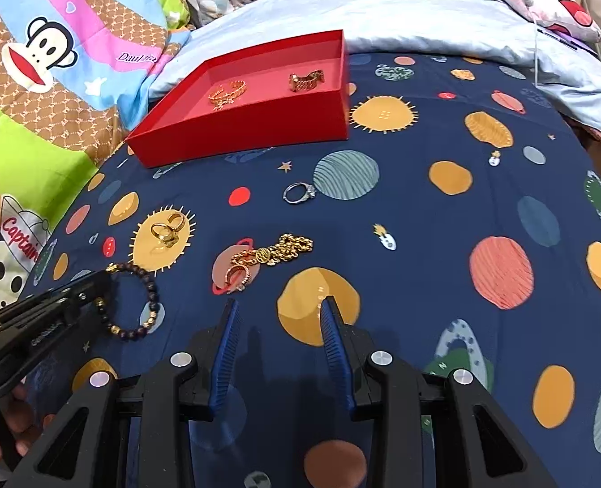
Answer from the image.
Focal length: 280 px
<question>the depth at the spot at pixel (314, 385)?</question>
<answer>roughly 129 millimetres</answer>
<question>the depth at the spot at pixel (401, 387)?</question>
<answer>roughly 66 millimetres</answer>
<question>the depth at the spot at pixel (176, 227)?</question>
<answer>roughly 217 millimetres</answer>
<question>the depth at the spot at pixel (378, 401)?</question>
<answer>roughly 67 millimetres</answer>
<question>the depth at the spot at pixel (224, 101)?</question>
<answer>roughly 346 millimetres</answer>
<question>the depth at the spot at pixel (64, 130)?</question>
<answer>roughly 329 millimetres</answer>
